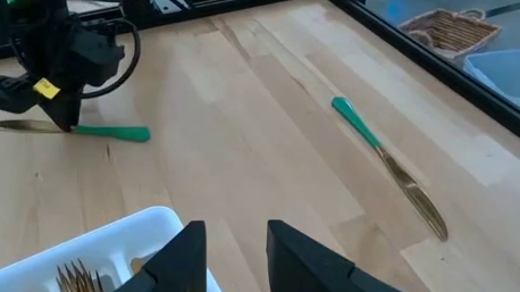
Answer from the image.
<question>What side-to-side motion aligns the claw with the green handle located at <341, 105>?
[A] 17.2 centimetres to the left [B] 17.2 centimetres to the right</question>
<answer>B</answer>
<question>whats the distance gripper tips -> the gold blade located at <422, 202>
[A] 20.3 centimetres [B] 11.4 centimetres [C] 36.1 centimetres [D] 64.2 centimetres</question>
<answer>C</answer>
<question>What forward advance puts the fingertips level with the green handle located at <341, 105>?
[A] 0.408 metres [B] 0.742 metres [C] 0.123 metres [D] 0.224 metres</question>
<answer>A</answer>
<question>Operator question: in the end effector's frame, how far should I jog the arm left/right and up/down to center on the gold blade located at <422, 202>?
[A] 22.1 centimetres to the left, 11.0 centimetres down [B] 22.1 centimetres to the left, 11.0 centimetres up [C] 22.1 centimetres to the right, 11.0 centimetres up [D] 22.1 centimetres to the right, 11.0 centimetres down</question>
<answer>D</answer>
